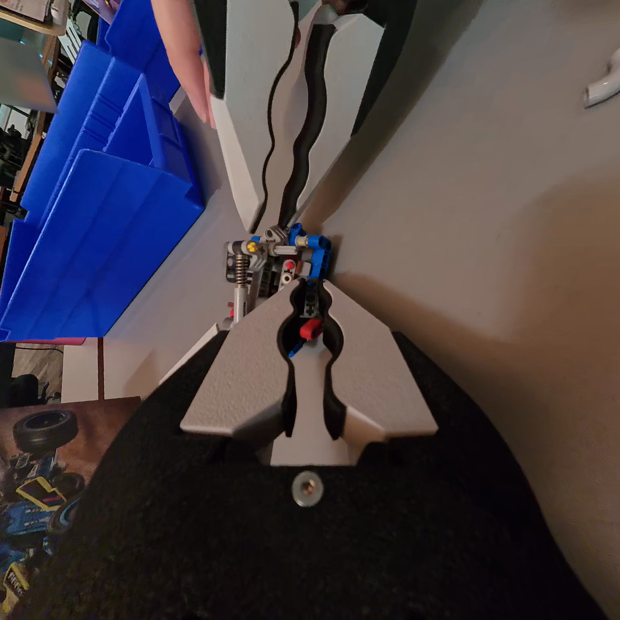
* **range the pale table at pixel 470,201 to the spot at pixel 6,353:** 2091 mm
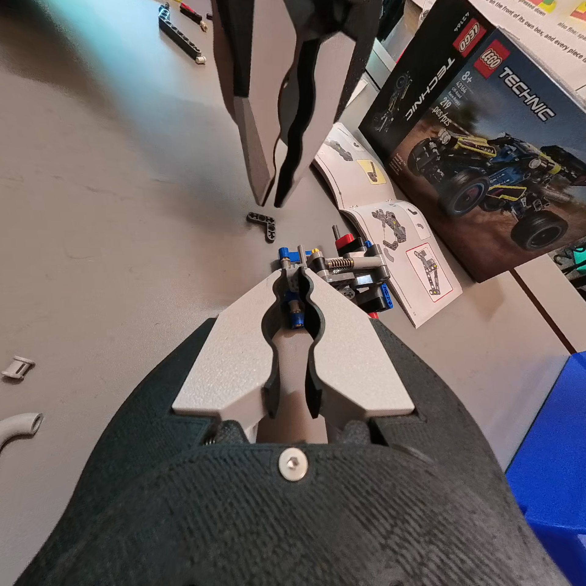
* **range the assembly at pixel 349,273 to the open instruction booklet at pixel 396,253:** 122 mm
